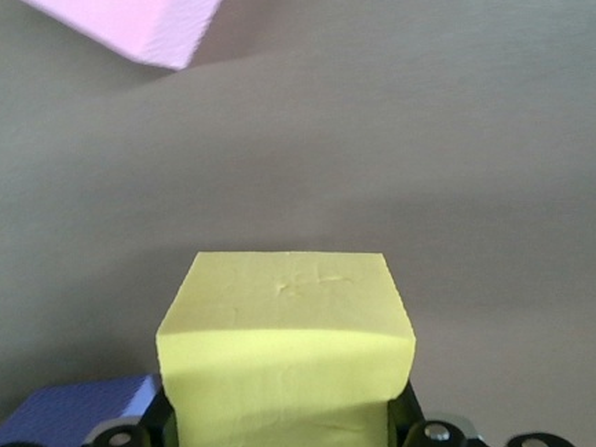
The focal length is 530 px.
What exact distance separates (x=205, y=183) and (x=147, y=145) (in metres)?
0.03

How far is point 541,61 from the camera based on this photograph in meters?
0.23

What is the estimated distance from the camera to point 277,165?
0.25m

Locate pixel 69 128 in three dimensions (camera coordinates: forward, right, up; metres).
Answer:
(0.250, -0.106, 0.044)

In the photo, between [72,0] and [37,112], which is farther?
[37,112]

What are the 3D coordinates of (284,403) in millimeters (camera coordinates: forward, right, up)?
(131, -3, -43)

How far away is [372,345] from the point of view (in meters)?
0.13

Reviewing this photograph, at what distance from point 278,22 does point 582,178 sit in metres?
0.16

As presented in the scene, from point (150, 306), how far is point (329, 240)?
3.69 inches

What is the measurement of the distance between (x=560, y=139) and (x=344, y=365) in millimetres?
173

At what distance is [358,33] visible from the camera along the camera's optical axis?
0.23 meters

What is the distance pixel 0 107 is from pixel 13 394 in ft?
0.47

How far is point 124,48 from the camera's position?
18.2cm

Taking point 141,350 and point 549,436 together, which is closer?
point 549,436

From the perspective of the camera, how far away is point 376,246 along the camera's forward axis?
257mm

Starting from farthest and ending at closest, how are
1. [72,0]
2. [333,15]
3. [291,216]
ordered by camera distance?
1. [291,216]
2. [333,15]
3. [72,0]

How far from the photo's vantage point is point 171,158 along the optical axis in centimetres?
25.1

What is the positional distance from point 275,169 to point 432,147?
7.4 centimetres

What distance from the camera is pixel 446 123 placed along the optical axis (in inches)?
9.48

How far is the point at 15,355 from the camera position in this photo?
10.91 inches

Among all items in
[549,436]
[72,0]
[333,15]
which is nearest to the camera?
[549,436]

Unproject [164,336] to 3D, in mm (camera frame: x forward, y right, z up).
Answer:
(126, -30, -26)

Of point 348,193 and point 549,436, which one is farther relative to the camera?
point 348,193
